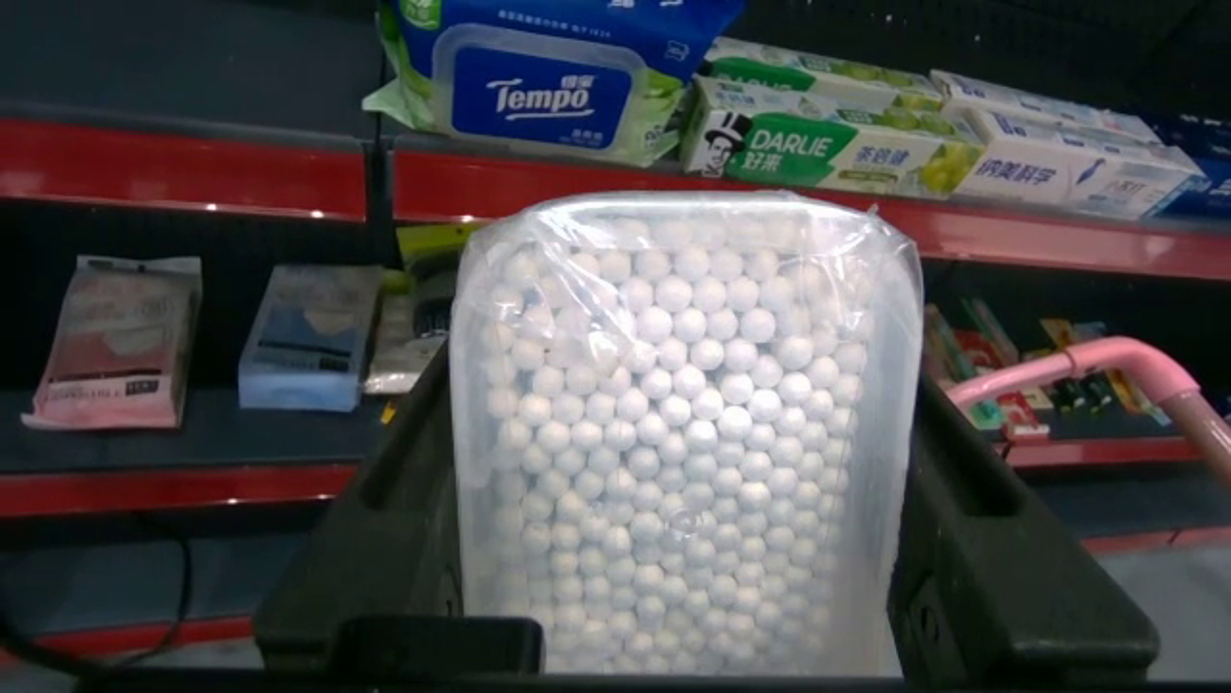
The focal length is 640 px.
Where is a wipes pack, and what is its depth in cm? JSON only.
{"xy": [545, 76], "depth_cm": 34.3}
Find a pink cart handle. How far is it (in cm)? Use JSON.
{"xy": [1160, 376], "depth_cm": 51.2}
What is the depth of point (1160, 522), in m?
1.312
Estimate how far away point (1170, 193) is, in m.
0.535
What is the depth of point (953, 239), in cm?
50.8
